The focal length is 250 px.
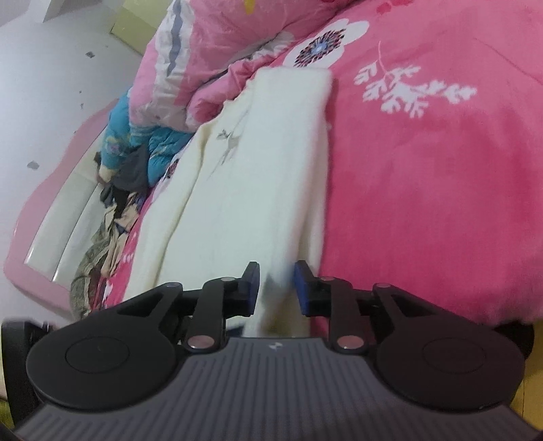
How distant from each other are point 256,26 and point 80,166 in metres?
1.280

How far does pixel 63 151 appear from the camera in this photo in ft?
3.708

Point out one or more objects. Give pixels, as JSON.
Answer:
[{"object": "pink bed cover", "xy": [424, 186]}, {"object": "cream white sweater", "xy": [272, 152]}]

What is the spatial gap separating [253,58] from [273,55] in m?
0.057

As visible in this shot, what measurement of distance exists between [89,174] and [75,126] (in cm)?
43.8

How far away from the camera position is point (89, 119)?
1.327 metres

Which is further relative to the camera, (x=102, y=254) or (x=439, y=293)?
(x=102, y=254)

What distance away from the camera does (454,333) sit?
0.165 ft

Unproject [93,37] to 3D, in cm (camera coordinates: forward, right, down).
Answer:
(143.8, -169.2, -162.2)

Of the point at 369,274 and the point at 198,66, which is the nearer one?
the point at 369,274

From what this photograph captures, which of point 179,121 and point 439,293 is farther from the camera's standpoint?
point 179,121

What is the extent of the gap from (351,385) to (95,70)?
237.3 cm

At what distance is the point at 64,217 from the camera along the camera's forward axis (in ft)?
3.285

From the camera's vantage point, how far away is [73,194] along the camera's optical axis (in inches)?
42.43

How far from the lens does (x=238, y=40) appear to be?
1.950 ft

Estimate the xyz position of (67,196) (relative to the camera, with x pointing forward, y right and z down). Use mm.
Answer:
(1045, -1154, -89)

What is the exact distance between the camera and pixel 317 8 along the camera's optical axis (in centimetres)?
50.2

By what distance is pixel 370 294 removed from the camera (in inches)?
3.37
